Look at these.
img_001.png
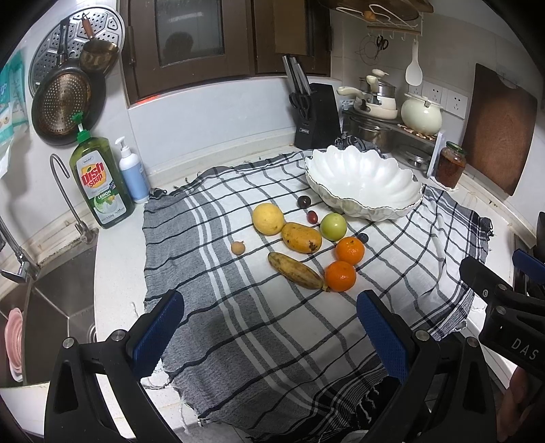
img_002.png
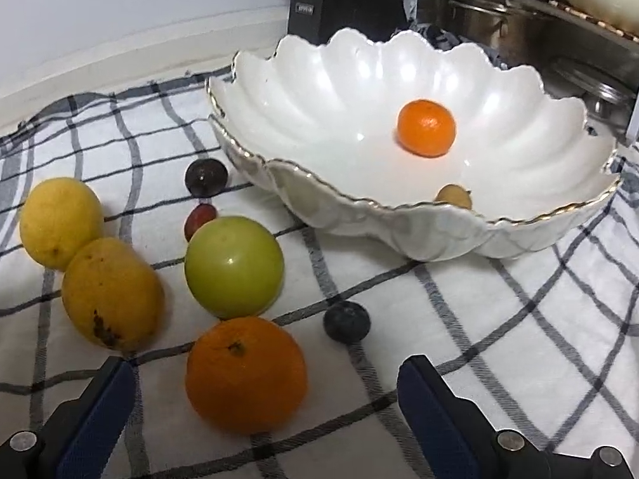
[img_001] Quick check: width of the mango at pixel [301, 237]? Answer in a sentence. I'd estimate 4.5 centimetres.
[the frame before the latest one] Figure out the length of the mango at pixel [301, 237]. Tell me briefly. Around 7.1 centimetres, longest side.
